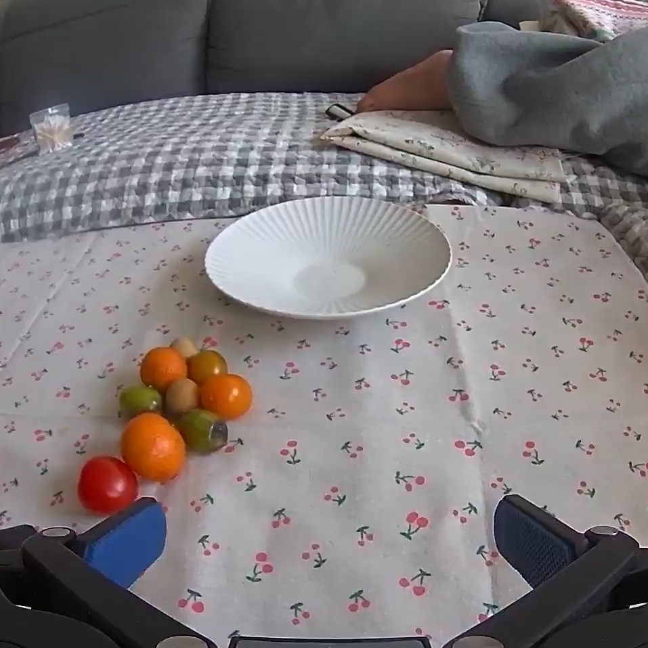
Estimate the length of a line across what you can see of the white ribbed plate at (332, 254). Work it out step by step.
Real size ≈ 21.6 cm
Edges: (206, 257), (451, 257)
Apparent size = 451 - 206 = 245 px
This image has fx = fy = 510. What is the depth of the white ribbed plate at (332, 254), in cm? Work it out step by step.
Depth = focal length × real size / apparent size = 510 × 21.6 / 245 = 45.0 cm
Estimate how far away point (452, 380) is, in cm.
36.4
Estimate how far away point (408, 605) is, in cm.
24.1
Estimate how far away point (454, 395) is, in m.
0.352
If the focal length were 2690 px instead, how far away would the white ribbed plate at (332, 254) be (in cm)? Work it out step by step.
Depth = focal length × real size / apparent size = 2690 × 21.6 / 245 = 237.2 cm
